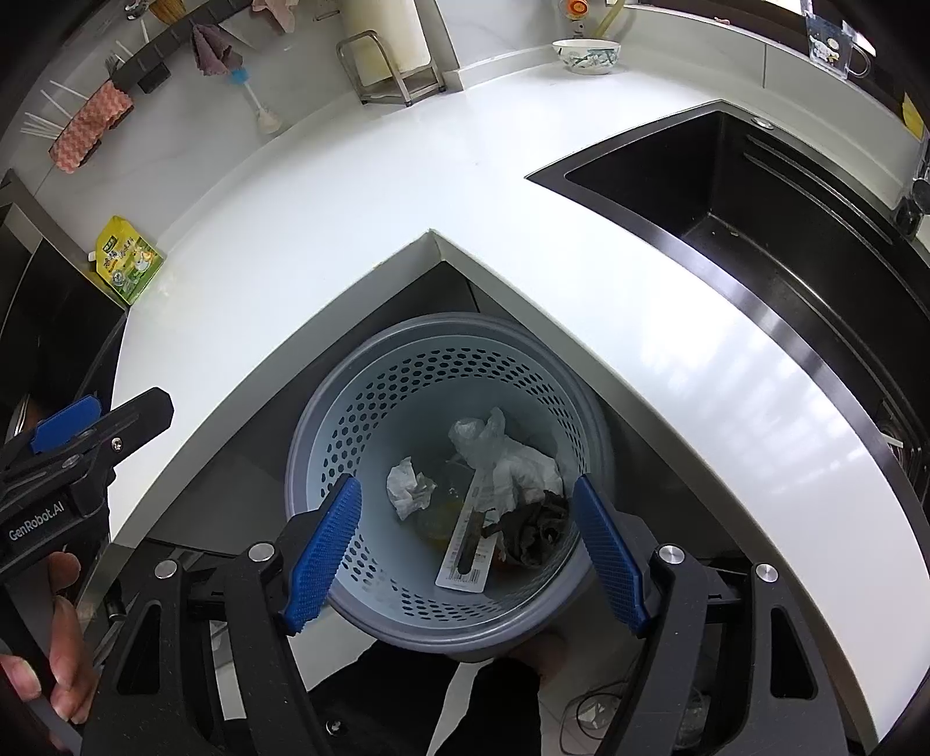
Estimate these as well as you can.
<question>I'd like the distance from the camera to the dark crumpled scrap located at (535, 527).</question>
<answer>~36.8 cm.</answer>
<question>Can you measure the flat white packaging card located at (468, 544) to the grey perforated trash basket located at (448, 338)?</question>
<answer>~21.9 cm.</answer>
<question>What width must the gripper clear to close on the crumpled white tissue located at (410, 486)?</question>
<answer>~4.9 cm.</answer>
<question>Compare the crumpled white tissue located at (410, 486) with the grey perforated trash basket located at (448, 338): which one is closer to the camera?</question>
<answer>The grey perforated trash basket.</answer>
<question>Any idea how far the crumpled white tissue located at (410, 486) is from the dark crumpled scrap located at (535, 527)?</question>
<answer>~14.6 cm.</answer>
